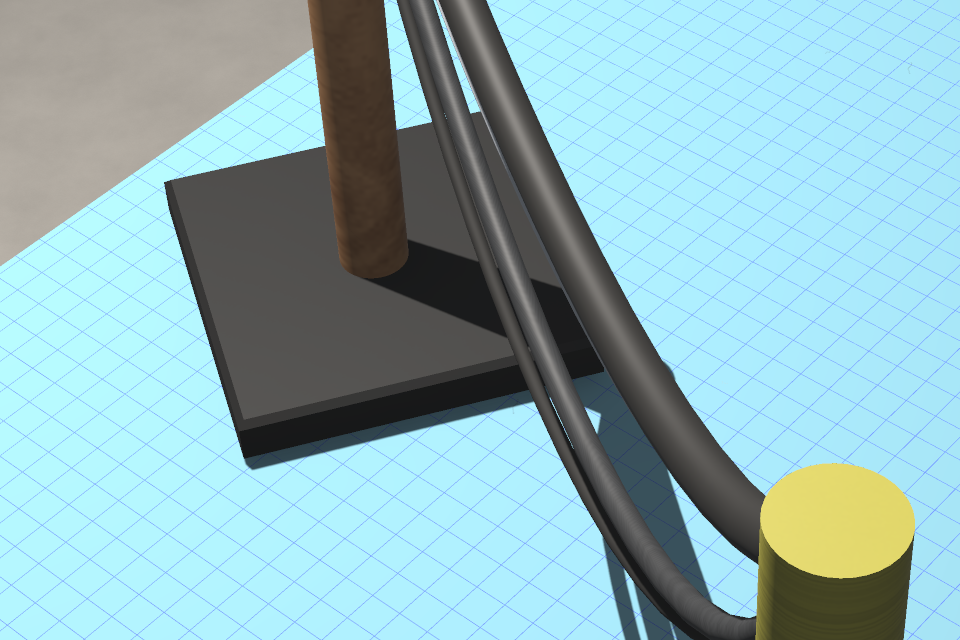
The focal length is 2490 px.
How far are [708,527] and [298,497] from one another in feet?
0.368

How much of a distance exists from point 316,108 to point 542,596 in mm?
219

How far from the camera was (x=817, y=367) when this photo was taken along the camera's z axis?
70.7cm

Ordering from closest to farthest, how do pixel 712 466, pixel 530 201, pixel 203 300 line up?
pixel 712 466
pixel 530 201
pixel 203 300

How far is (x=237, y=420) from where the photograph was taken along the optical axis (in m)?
0.685

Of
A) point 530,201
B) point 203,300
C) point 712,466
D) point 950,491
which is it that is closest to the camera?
point 712,466

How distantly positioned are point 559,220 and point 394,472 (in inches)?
9.49

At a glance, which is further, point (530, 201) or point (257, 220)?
point (257, 220)

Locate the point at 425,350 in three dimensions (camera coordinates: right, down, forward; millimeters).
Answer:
(-15, 9, 699)

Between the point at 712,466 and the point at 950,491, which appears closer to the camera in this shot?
the point at 712,466

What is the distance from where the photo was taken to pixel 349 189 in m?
0.699

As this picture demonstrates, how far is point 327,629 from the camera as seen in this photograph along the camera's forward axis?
0.647 metres

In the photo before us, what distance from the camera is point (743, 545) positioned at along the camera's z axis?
36.6 cm

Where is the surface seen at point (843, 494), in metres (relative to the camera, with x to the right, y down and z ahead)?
(0.049, 0.023, 0.335)

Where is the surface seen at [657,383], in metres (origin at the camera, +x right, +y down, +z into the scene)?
(0.030, 0.011, 0.416)

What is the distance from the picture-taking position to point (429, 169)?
0.756 m

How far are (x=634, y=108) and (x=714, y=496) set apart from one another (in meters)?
0.425

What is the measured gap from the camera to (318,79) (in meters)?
0.680

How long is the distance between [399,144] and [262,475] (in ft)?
0.423

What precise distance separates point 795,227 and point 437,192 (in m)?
0.108

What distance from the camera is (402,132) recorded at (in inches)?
30.29

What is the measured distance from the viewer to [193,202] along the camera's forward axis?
75.1cm
